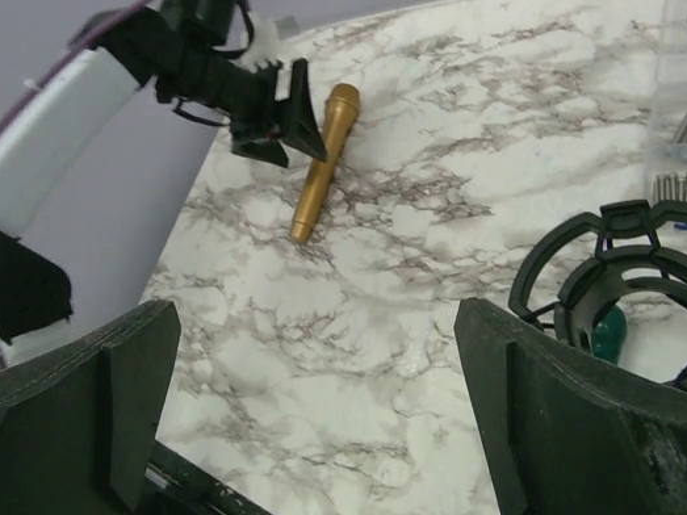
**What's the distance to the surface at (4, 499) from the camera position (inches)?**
2.9 inches

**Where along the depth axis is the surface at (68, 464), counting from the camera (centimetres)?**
8.9 centimetres

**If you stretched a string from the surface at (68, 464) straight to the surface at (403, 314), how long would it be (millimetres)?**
493 millimetres

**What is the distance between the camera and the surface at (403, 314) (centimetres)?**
56.8 centimetres

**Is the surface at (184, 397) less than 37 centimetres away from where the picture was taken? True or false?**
false

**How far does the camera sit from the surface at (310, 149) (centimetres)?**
61.4 centimetres

